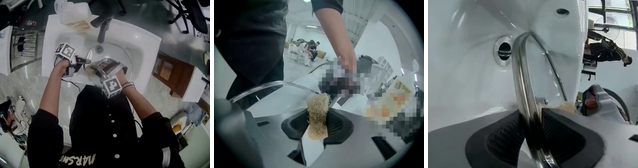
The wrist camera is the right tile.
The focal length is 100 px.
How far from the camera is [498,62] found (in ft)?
0.567

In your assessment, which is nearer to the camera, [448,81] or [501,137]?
[501,137]

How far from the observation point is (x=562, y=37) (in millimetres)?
210

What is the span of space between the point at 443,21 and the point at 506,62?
12.4 centimetres

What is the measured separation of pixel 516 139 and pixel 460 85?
0.098m

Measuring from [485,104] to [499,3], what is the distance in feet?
0.539

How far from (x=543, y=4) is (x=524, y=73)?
0.354 ft

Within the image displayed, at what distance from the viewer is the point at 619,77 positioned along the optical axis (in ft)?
8.295

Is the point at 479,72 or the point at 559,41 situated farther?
the point at 559,41

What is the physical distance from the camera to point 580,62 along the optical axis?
35.3 cm

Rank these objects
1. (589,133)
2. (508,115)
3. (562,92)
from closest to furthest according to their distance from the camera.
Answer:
(589,133)
(508,115)
(562,92)

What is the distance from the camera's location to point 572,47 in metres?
0.262

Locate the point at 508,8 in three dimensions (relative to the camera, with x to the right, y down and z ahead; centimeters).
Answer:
(-4.0, -11.8, 13.1)

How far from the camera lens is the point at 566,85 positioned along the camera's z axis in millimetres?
370

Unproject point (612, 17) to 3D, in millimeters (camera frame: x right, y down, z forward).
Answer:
(3219, -2453, 2860)

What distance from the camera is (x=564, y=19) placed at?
0.489ft

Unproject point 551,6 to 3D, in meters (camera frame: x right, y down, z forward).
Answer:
(0.028, -0.114, 0.124)

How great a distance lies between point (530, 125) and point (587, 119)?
0.051 metres

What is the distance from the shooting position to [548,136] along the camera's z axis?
0.099 meters

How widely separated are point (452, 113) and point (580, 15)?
0.250 meters

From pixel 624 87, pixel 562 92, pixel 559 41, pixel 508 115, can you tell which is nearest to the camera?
pixel 508 115

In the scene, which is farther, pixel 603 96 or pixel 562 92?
pixel 562 92

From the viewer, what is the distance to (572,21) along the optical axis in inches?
5.92
